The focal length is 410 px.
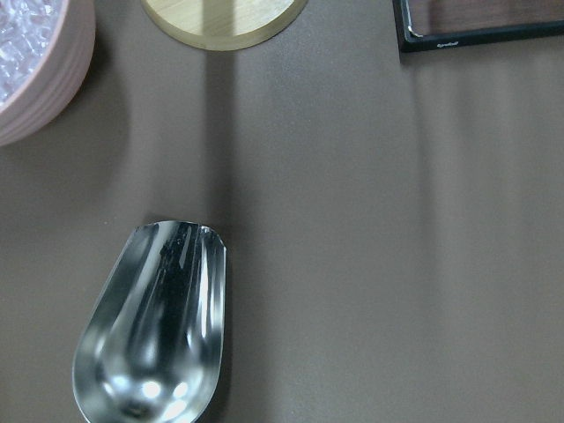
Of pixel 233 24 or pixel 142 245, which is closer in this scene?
pixel 142 245

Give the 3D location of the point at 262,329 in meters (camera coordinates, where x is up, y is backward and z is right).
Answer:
(-0.090, -0.307, -0.016)

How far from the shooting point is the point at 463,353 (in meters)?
0.298

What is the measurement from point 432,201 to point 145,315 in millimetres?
223

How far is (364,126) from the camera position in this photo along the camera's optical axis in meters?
0.314

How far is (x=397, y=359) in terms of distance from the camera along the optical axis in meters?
0.300

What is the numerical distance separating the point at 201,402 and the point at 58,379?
12.1 cm

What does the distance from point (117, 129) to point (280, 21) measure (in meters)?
0.155

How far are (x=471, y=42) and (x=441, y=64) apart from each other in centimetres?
2.8

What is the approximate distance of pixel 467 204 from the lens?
1.003 feet

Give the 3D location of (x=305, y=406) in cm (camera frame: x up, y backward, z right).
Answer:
(-14.5, -30.1, 1.6)

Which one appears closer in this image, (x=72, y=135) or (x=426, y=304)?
(x=426, y=304)

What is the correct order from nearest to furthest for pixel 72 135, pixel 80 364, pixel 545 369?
1. pixel 80 364
2. pixel 545 369
3. pixel 72 135

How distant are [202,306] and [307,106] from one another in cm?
17.0

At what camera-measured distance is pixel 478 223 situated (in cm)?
30.4

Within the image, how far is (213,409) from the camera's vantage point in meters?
0.304

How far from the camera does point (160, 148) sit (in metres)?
0.321

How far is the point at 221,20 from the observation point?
0.321m

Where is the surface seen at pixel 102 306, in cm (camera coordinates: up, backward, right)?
(-6.8, -28.7, -12.7)

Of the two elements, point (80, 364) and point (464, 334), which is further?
point (464, 334)

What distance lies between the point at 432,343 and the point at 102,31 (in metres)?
0.356

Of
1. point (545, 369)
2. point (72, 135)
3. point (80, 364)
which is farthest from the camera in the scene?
point (72, 135)

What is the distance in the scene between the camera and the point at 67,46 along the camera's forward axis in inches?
9.75
